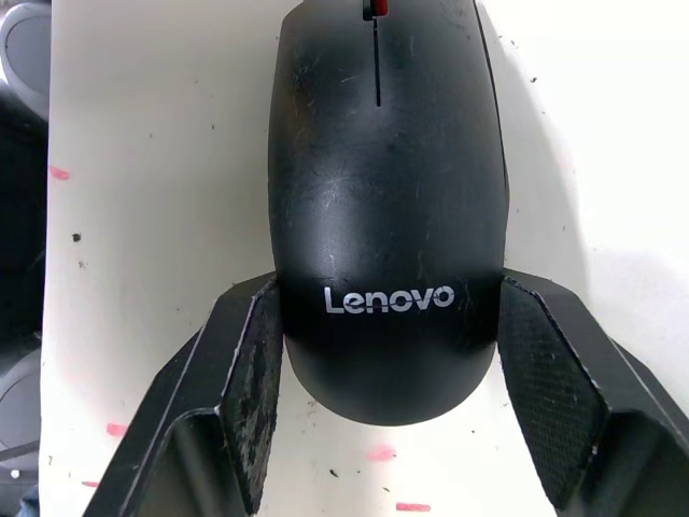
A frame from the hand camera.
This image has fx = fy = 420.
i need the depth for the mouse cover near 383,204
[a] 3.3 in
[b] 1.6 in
[a] 3.3 in
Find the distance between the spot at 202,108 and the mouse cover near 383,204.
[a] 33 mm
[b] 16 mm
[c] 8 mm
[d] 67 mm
[d] 67 mm
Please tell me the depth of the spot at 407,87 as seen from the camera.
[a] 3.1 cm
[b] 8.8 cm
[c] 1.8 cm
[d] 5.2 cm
[b] 8.8 cm
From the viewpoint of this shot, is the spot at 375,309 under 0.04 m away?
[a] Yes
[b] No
[b] No
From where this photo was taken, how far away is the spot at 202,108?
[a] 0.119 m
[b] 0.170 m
[a] 0.119 m
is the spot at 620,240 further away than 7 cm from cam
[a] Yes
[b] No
[a] Yes
